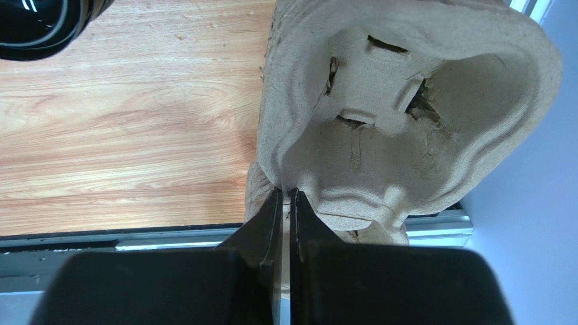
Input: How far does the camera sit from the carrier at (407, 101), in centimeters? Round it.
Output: 17cm
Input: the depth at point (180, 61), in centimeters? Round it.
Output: 21cm
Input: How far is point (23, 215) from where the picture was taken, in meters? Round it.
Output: 0.34m
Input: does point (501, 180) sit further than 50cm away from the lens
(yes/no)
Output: no
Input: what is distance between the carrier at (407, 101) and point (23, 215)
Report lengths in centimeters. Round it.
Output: 43cm
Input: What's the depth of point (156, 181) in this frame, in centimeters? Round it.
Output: 30cm
